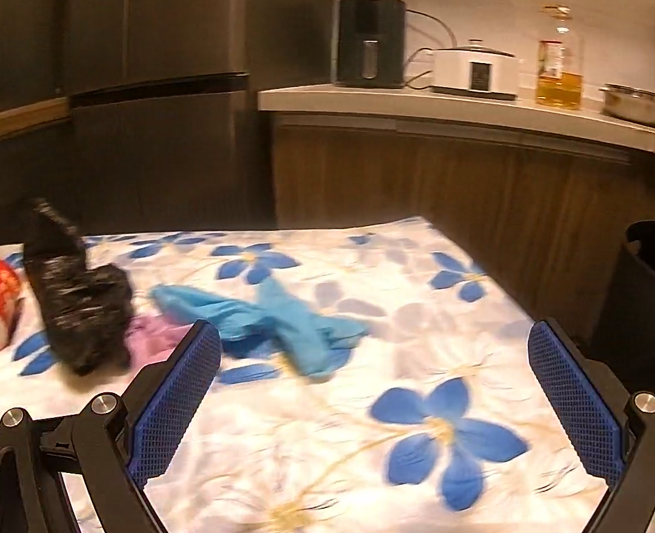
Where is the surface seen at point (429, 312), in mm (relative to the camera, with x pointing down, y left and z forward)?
(44, -94, 340)

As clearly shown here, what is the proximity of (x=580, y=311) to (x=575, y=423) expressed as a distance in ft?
3.338

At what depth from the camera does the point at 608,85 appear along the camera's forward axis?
86.3 cm

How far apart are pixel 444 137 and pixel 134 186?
85.6 centimetres

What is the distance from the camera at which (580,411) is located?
7.0cm

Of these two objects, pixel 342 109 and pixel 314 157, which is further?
pixel 314 157

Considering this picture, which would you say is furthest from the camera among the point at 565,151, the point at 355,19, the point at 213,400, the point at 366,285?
the point at 355,19

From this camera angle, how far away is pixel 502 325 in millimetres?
317

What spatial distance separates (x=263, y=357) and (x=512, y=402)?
0.600ft

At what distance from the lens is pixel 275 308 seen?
0.882 ft

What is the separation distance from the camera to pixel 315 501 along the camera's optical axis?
6.92 inches

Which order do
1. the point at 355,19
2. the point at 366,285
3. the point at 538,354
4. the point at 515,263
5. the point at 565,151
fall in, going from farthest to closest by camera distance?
the point at 355,19 > the point at 515,263 > the point at 565,151 > the point at 366,285 > the point at 538,354

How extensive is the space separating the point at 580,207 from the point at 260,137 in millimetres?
818

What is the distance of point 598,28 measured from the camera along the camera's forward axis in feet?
2.866

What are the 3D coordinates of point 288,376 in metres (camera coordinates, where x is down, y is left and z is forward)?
(0.077, 0.029, 0.254)

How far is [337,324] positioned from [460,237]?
0.674 m

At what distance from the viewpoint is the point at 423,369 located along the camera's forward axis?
267 mm

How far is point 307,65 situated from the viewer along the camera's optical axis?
1081 mm

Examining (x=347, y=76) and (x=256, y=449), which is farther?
(x=347, y=76)

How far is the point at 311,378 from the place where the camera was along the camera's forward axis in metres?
0.253

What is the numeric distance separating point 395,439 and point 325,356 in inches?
3.00

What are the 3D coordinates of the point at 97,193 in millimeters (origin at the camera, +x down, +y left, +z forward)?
(-212, 763, 1048)

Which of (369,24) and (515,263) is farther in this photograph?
(369,24)
